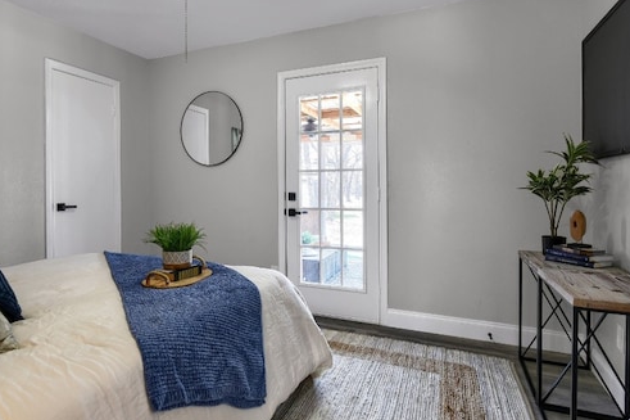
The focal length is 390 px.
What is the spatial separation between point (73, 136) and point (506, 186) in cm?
347

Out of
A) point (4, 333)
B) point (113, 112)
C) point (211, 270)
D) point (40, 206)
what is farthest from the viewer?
point (113, 112)

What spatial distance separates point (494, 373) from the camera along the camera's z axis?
249 centimetres

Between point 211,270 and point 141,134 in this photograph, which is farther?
point 141,134

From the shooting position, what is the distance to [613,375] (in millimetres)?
2270

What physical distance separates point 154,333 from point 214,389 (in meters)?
0.29

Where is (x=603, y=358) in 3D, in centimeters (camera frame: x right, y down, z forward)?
(162, 83, 241)

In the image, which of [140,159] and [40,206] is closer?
[40,206]

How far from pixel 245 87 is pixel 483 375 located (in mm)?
2900

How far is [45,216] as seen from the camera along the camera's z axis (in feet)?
9.59

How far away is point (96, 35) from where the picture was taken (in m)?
3.21

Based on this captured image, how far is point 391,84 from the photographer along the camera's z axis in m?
3.10

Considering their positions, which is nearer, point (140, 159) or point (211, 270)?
point (211, 270)

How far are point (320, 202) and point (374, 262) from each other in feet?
2.19

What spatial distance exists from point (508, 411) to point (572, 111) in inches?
76.2

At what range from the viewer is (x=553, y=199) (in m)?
2.47

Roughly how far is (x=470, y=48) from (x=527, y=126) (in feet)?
2.29

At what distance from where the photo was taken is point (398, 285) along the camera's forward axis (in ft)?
10.5

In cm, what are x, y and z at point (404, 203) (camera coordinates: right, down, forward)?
(70, -6, 313)

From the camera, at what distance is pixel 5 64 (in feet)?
8.42

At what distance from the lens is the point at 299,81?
11.0 ft

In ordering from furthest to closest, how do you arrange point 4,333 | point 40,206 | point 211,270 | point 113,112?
point 113,112 > point 40,206 > point 211,270 > point 4,333

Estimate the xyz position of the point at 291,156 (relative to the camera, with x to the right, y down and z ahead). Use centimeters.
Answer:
(-21, -49, 343)
